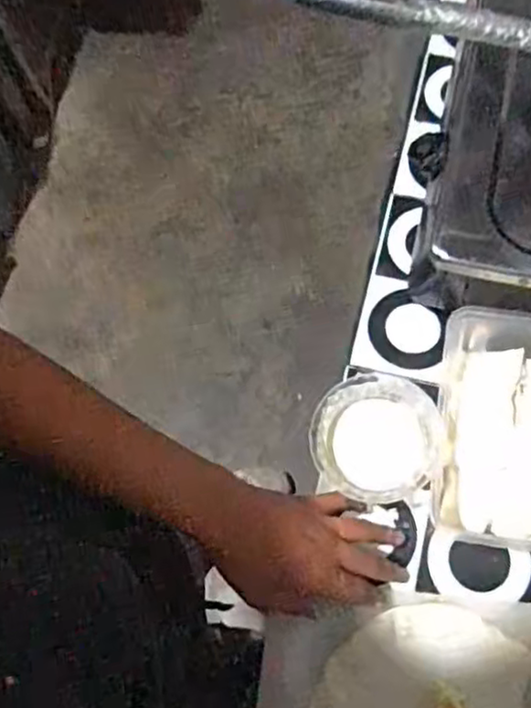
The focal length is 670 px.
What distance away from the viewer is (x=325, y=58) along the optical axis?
1876 millimetres

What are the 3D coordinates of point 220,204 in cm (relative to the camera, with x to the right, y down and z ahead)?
(-10.5, -38.7, 177.8)

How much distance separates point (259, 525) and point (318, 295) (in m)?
1.178

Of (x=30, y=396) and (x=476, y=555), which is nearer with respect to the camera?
(x=30, y=396)

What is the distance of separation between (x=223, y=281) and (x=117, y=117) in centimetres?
56.4

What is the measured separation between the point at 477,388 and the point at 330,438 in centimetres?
13.9

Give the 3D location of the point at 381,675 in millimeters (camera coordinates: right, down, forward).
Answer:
(94, 255, 522)

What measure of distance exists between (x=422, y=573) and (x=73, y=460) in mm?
294

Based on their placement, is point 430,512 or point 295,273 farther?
point 295,273

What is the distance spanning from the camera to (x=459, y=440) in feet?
1.850

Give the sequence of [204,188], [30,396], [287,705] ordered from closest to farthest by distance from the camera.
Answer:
[30,396] < [287,705] < [204,188]

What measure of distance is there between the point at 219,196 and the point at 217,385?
0.542 meters

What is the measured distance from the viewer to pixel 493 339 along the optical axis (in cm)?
61.6

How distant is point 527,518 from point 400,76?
1.560 metres

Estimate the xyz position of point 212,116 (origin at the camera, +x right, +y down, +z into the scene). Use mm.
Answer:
(-131, -639, 1856)

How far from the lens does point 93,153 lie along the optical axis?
1845 millimetres

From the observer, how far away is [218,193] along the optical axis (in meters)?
1.791

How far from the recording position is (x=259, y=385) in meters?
1.517

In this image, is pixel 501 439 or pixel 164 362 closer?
pixel 501 439

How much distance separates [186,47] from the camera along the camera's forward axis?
191.7 centimetres

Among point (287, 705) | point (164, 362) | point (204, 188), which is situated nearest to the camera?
point (287, 705)

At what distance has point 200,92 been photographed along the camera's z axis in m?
1.868

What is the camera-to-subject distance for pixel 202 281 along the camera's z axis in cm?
169.8
